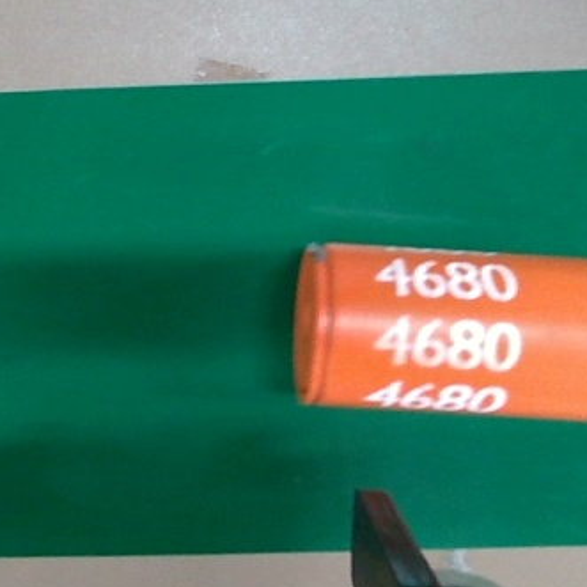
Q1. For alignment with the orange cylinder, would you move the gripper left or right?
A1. Right

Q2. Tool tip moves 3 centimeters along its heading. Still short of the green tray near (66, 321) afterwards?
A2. Yep

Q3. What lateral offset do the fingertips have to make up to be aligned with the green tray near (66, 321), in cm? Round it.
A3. Left 3 centimeters

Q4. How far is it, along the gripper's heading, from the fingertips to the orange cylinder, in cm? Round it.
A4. Around 1 centimeter

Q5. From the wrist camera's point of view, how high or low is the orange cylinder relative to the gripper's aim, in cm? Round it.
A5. Up 4 centimeters

